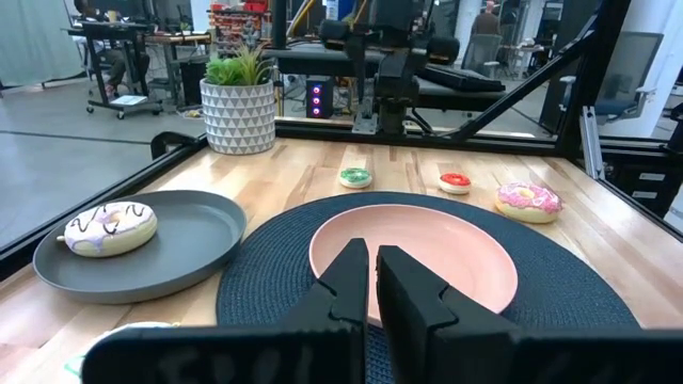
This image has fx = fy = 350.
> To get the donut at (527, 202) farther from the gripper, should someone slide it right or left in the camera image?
Right.
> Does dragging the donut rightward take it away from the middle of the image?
Yes.
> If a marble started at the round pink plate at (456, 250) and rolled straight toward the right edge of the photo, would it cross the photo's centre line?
No.
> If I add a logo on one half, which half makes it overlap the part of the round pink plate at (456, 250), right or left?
Right.
